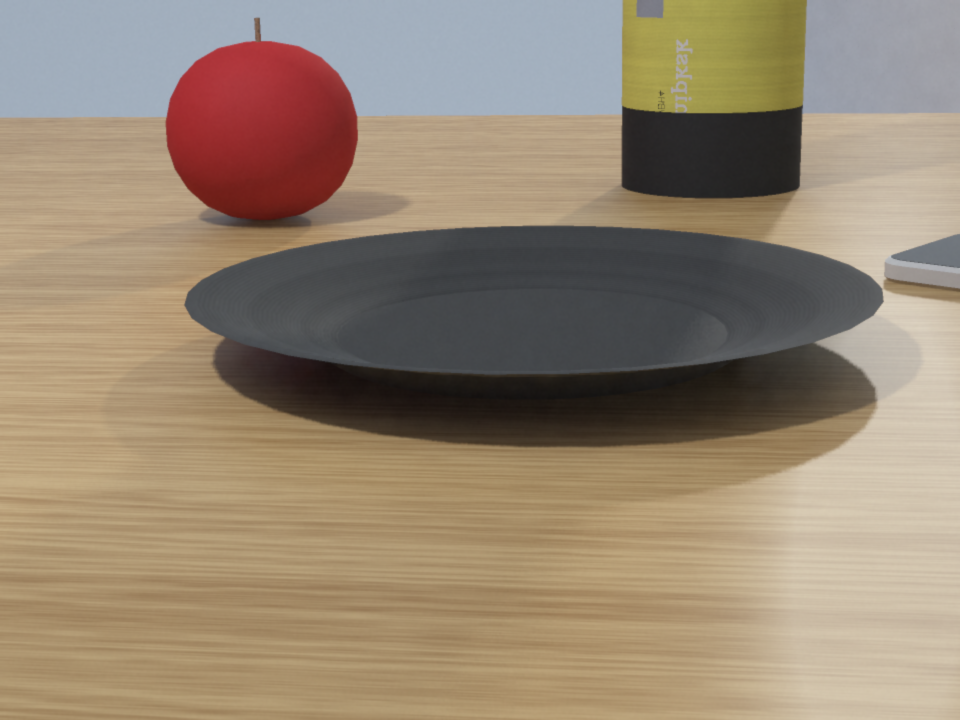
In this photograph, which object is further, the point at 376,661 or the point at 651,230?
the point at 651,230

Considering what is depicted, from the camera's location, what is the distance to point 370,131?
1.025 meters

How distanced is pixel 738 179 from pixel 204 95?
0.251 m

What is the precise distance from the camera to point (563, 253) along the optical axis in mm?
533

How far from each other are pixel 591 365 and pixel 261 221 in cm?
29.9

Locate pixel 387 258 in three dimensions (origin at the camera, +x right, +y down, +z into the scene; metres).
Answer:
(-0.032, -0.035, 0.524)

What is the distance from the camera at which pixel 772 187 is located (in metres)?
0.729

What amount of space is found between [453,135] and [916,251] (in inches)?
19.35

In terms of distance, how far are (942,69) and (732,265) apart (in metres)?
4.843

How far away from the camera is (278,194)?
65.4 centimetres

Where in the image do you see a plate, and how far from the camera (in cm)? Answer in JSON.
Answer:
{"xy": [534, 307], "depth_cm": 48.9}

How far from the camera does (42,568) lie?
0.970 feet

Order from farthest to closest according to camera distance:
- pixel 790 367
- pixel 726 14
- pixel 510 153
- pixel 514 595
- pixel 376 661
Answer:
pixel 510 153
pixel 726 14
pixel 790 367
pixel 514 595
pixel 376 661

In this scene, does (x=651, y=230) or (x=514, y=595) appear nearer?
(x=514, y=595)

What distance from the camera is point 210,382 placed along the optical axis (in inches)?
16.68

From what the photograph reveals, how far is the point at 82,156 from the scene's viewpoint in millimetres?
919

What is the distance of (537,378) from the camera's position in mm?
385

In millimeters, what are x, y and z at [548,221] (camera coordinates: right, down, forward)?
(30, -60, 669)
